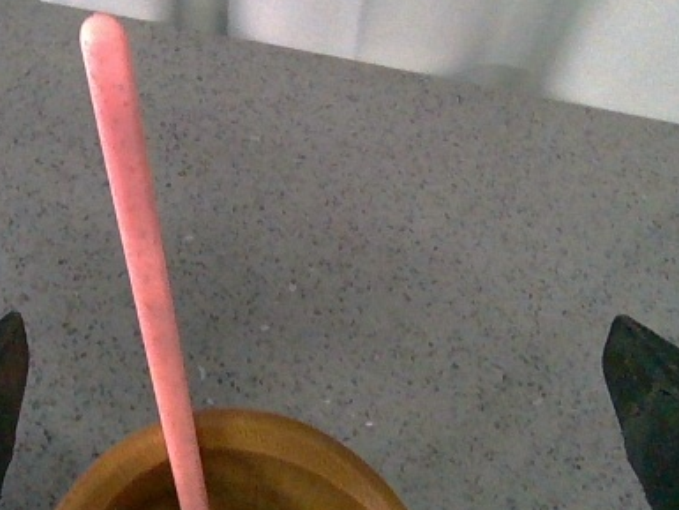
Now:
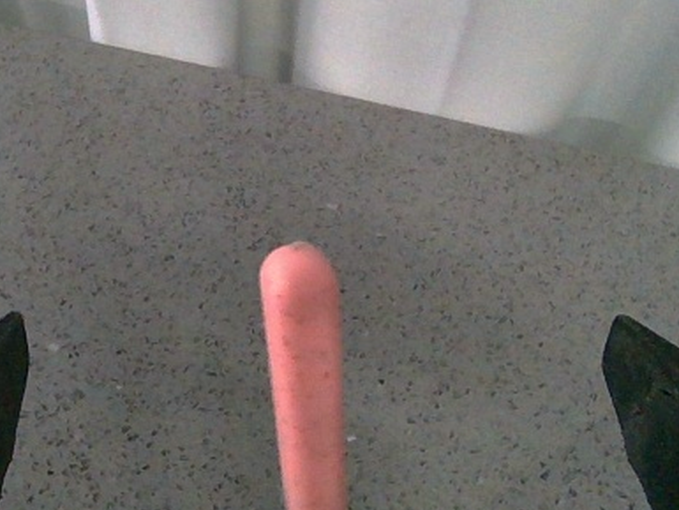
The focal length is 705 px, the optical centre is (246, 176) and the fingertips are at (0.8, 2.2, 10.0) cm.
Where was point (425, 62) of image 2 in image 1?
[338, 9]
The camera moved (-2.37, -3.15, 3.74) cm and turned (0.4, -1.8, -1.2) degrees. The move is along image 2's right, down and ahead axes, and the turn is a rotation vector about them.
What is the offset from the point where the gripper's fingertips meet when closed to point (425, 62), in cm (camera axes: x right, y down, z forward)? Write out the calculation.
Match in image 1: (338, 9)
Lens distortion: small
With the camera's turn undone = (338, 9) rotated by (-0.4, 1.8, 1.2) degrees = (364, 16)
Disparity in x = 364 - 425 = -61 px
Pixels from centre = 364 - 246 = 118 px
Depth = (focal length × move right - pixels from centre × move ahead) / disparity = (705 × (-2.37) - 118 × 3.74) / (-61) = (-1670.85 - 441.32) / (-61) = -2112.17 / (-61) = 34.6 cm
Right of the camera = (x - centre x) × depth / focal length = (425 - 246) × 34.6 / 705 = 8.8 cm
Down from the camera = (y - centre y) × depth / focal length = (62 - 176) × 34.6 / 705 = -5.6 cm
From the fingertips = (right, down, depth) - fingertips = (8.8, -5.6, 34.6) - (0.8, 2.2, 10.0) = (8.0, -7.8, 24.6) cm
Is that point where the fingertips would close? no
